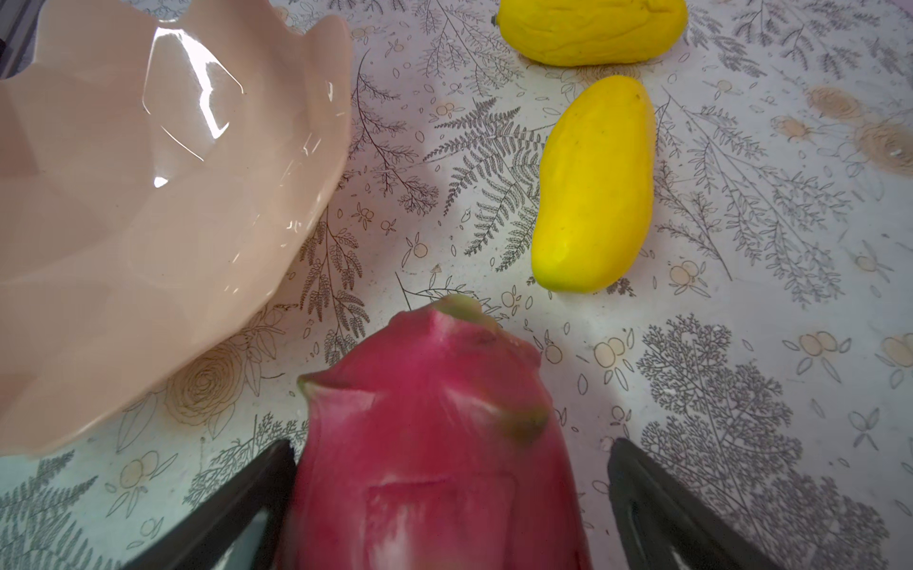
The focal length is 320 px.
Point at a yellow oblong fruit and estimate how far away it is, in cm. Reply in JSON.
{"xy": [591, 230], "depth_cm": 13.3}
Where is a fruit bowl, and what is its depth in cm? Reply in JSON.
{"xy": [176, 129], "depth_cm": 20.2}
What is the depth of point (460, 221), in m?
0.191
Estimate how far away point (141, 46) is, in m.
0.186
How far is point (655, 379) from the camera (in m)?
0.150
